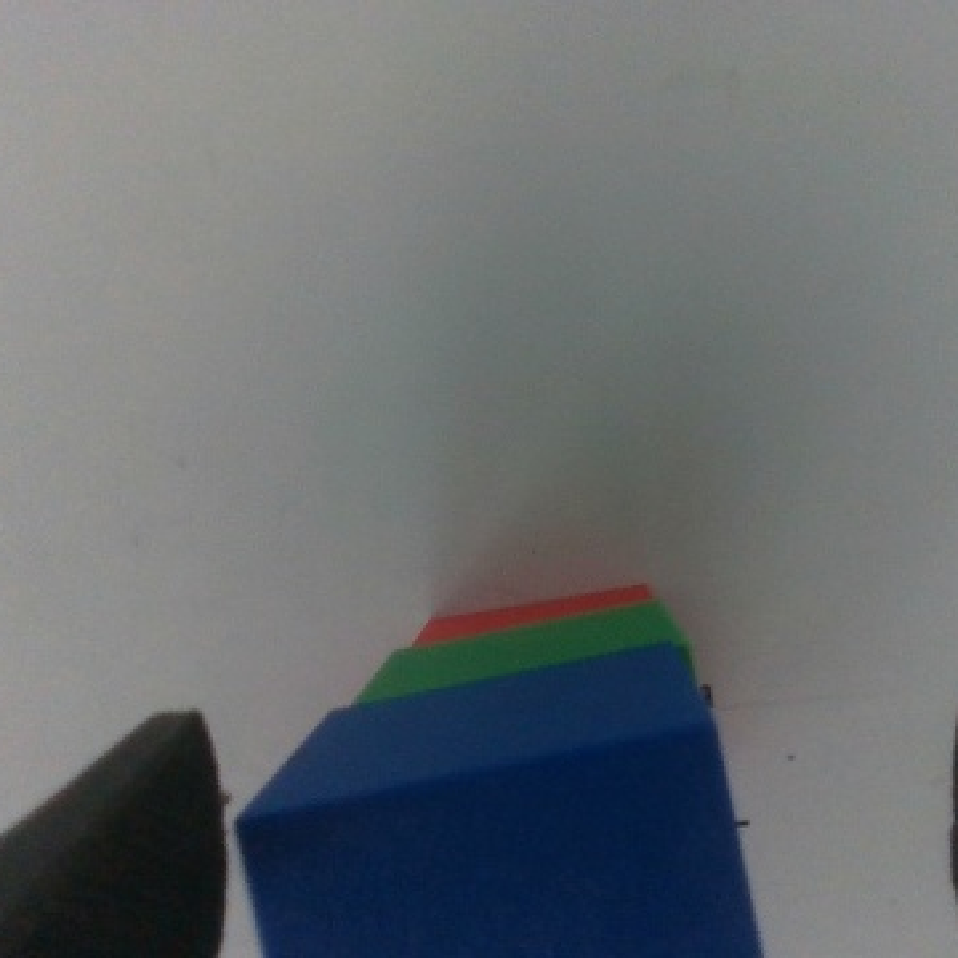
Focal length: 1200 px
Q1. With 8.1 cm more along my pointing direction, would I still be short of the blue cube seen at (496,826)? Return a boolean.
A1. False

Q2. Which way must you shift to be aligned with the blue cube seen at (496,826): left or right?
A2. Left

